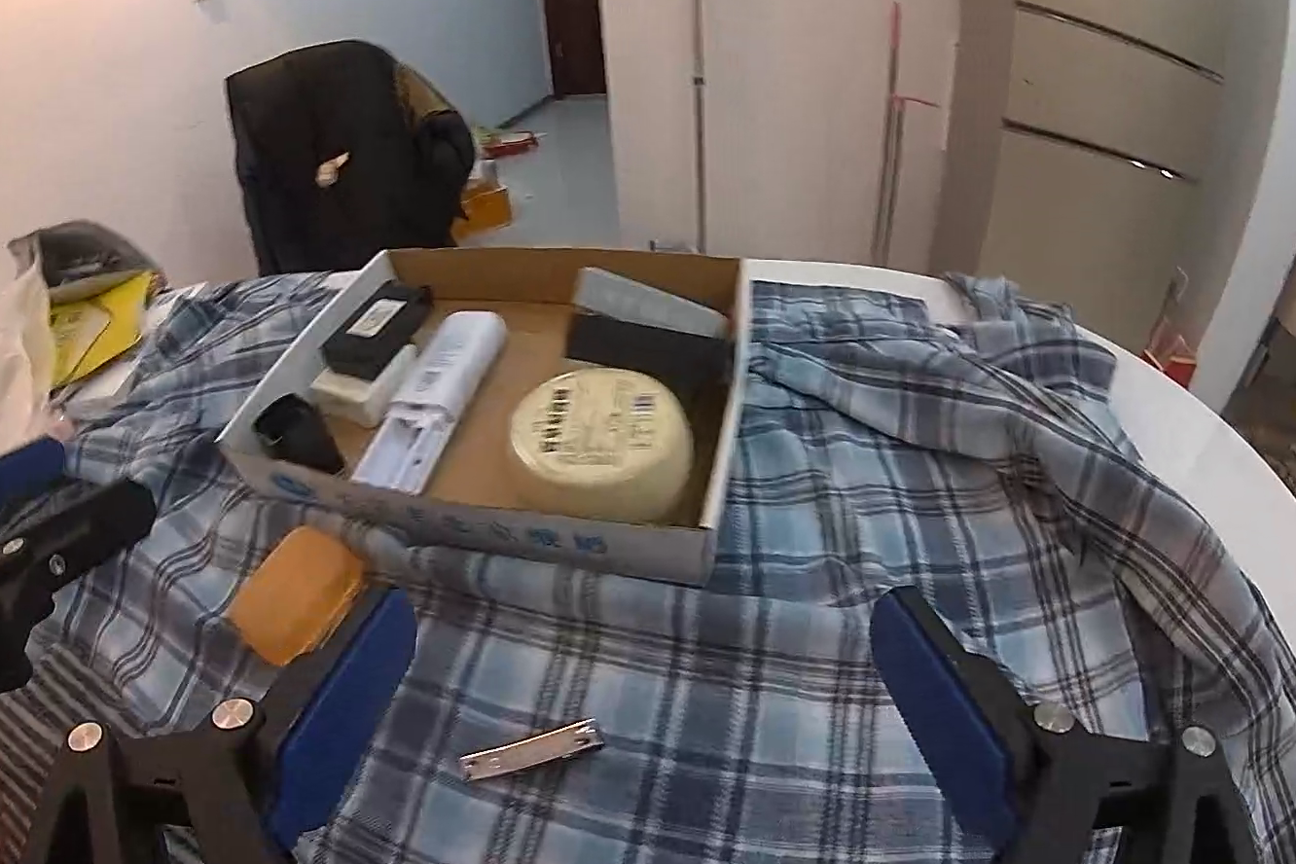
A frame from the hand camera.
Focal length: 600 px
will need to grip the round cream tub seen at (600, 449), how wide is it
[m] 0.069
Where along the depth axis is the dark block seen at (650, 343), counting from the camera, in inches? 9.6
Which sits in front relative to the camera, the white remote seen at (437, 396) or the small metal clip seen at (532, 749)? small metal clip
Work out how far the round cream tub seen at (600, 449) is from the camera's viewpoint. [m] 0.215
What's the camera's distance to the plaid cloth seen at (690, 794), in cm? 16.5
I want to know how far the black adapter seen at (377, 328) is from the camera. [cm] 29.7
